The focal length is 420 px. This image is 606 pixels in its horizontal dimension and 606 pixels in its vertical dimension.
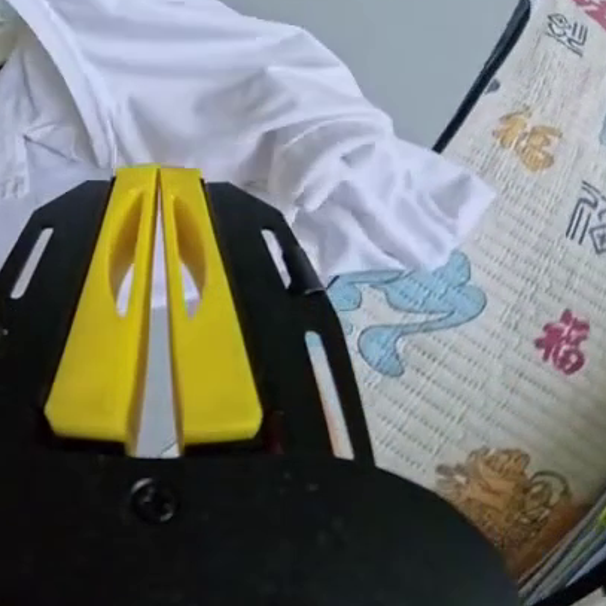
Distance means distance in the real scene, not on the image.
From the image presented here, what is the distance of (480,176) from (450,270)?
5.27 inches

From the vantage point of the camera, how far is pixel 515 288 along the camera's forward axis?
1.605 feet

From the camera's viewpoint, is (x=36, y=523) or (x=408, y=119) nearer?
(x=36, y=523)

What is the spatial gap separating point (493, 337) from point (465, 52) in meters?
0.40

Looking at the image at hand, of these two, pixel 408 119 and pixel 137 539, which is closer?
pixel 137 539

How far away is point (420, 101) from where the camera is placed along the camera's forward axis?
52.4cm

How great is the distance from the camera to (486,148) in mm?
531

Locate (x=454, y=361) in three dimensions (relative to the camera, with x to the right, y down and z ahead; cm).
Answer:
(16.7, 6.7, 46.8)

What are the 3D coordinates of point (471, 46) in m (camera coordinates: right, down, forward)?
(0.281, -0.354, 0.553)

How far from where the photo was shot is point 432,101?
20.62 inches

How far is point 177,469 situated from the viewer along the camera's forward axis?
5.6 centimetres

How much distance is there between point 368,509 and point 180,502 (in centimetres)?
2.6

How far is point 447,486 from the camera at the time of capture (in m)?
0.43

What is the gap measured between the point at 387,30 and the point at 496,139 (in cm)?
22.8

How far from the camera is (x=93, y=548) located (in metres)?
0.05

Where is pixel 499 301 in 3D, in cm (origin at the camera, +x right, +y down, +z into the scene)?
(22.9, 0.9, 48.5)

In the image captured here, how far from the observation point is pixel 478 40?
1.827ft

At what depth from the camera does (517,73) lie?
56.5 centimetres

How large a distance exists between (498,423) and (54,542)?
1.575 ft

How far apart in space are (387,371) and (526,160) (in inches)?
13.05
